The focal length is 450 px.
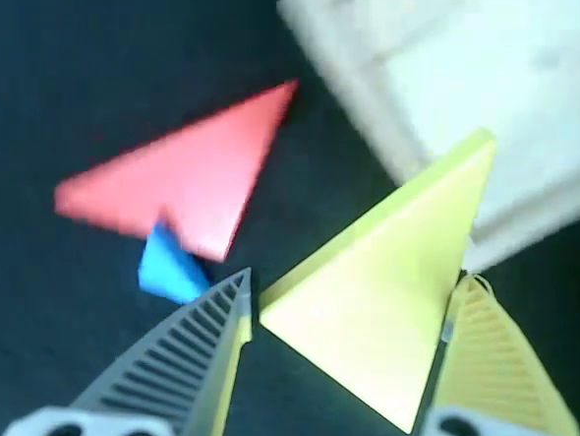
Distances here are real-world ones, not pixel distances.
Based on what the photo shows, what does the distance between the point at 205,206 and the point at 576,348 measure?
0.560 feet

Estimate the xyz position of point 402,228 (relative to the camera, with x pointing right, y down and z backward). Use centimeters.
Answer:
(2.0, 0.2, -7.9)

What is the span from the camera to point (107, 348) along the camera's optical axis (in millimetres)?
202

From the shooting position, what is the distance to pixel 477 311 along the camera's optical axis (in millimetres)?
78

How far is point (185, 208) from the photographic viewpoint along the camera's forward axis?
0.166m

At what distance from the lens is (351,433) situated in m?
0.224

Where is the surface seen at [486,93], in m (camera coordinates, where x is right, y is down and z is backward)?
(0.064, -0.041, -0.147)

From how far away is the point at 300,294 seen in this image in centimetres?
8.4

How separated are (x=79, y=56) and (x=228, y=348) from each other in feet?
0.390

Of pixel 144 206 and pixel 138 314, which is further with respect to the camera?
pixel 138 314

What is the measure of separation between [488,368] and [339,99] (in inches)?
4.21

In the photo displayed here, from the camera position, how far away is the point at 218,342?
0.233ft

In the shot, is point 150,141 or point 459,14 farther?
point 150,141

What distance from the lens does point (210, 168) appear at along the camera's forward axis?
16.0cm

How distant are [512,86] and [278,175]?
0.083 metres

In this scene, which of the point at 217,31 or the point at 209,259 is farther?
the point at 209,259

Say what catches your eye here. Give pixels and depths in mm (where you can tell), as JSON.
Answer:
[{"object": "red triangle", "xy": [185, 189], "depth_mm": 163}, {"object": "yellow triangle", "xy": [380, 318]}]

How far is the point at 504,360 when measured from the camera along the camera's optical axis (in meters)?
0.067
